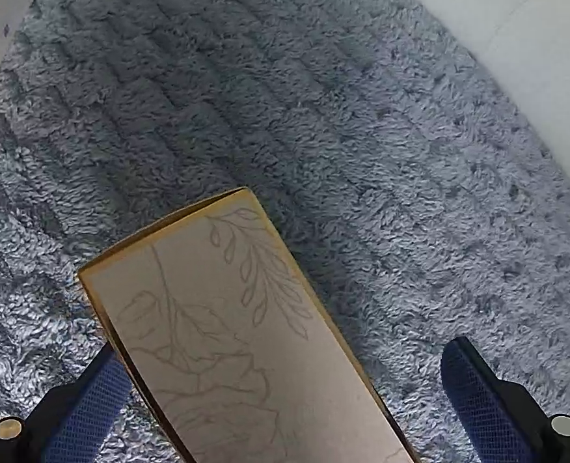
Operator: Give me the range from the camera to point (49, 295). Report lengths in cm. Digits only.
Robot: 12.0
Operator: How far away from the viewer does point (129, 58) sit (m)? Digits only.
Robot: 0.153
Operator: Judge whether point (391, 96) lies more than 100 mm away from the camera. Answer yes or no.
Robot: yes
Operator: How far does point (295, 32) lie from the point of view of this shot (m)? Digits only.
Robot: 0.178
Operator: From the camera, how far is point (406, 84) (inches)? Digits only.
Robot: 7.3
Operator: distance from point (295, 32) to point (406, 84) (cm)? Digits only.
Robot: 6.1
